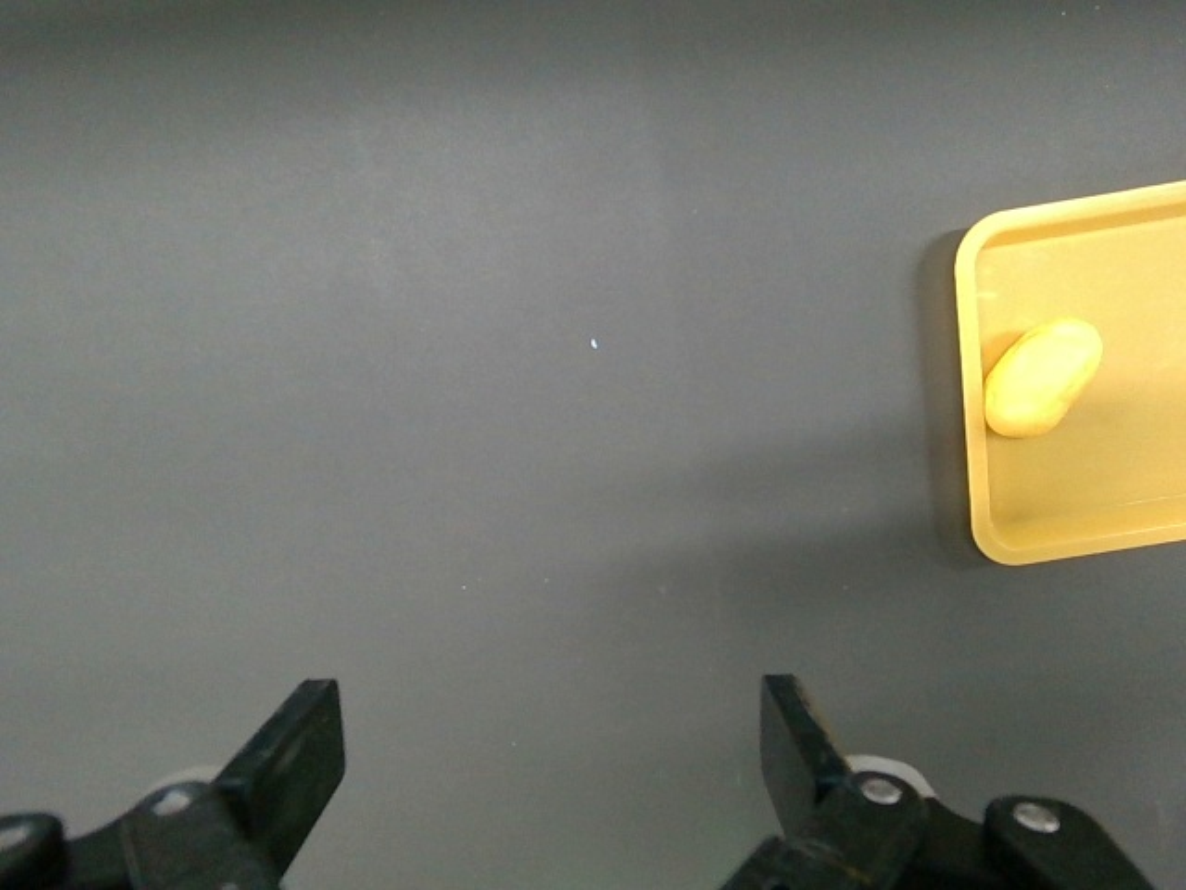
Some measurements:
Along whichever side is longest, how long is the potato? Tell me briefly. -> Best guess, 92 mm.
will need to grip the potato, how wide is it
Tell me briefly. -> Somewhere near 55 mm.
